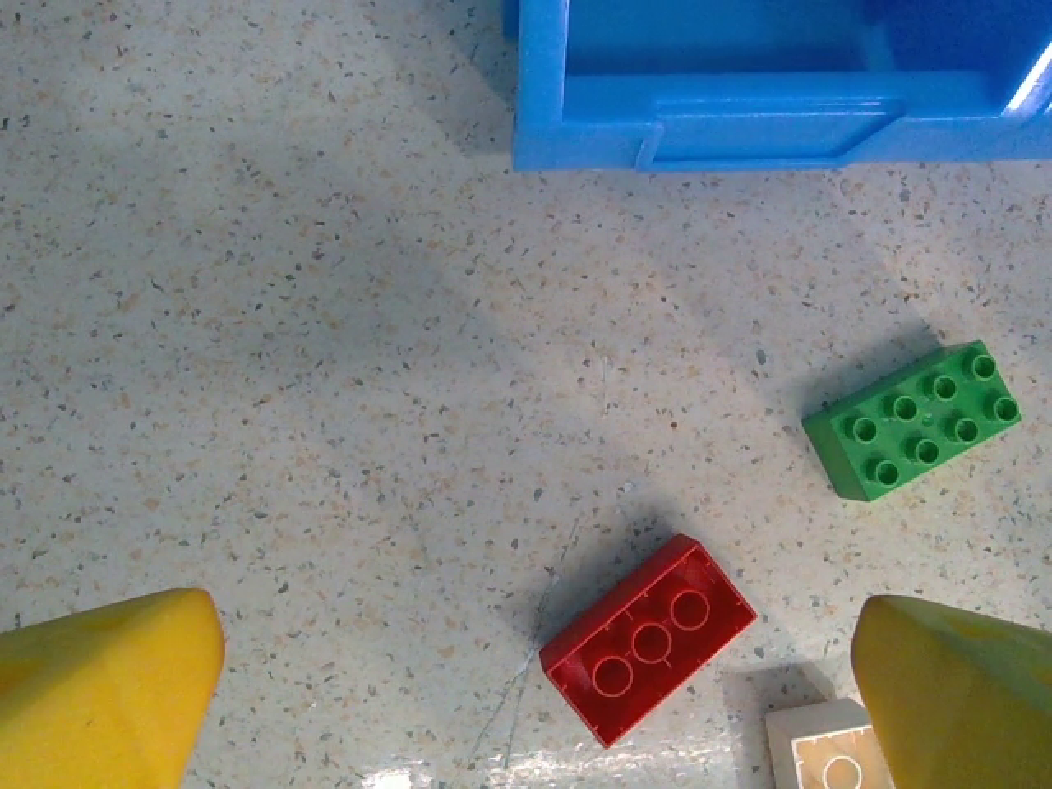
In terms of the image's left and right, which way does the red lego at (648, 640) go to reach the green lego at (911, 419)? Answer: right
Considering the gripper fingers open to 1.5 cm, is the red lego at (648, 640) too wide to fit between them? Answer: yep
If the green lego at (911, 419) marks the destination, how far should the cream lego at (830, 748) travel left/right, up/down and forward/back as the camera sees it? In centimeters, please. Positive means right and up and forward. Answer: (3.0, 10.5, 0.7)
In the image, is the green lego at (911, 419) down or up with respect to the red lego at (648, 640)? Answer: up
